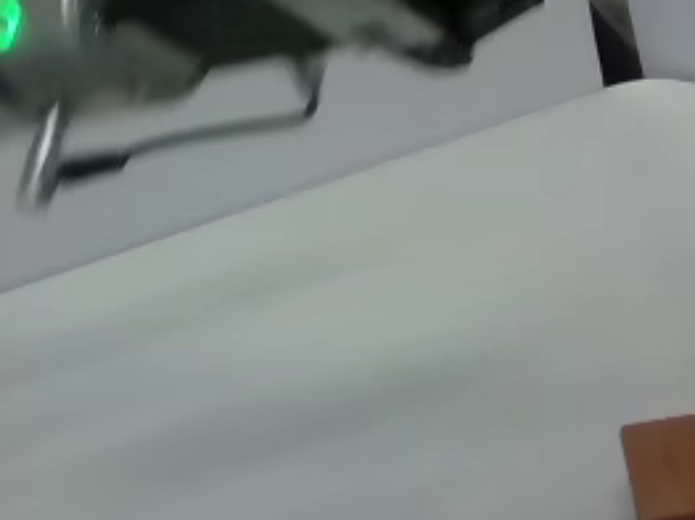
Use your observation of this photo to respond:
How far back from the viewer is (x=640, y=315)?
656mm

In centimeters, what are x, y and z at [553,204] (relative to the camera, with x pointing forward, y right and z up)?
(81.9, 10.4, 2.8)

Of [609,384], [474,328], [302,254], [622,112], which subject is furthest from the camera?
[622,112]

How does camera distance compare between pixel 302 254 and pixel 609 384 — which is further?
pixel 302 254

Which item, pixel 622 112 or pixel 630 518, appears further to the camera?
pixel 622 112

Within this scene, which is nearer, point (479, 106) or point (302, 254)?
point (302, 254)

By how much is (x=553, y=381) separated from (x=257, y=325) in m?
0.177

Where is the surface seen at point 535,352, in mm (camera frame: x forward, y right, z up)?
(642, 74, -36)

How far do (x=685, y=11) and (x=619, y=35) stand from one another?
0.262 ft

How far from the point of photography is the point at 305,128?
0.936 metres

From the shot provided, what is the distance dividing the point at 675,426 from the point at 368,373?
19.1 cm

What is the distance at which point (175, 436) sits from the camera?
639mm

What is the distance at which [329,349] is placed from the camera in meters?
0.694

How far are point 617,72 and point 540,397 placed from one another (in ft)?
1.552

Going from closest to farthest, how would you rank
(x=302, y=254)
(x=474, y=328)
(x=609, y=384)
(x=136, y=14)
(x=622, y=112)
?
(x=136, y=14), (x=609, y=384), (x=474, y=328), (x=302, y=254), (x=622, y=112)

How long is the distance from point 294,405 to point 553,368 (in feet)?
0.339

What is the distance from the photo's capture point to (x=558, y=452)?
557 mm

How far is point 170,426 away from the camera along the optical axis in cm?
65.1

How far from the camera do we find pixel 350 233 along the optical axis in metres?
0.846

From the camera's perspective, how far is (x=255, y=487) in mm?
581

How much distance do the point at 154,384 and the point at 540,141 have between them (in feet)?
1.086

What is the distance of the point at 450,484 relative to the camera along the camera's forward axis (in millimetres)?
551

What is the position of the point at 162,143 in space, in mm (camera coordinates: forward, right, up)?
(900, -105, 66)
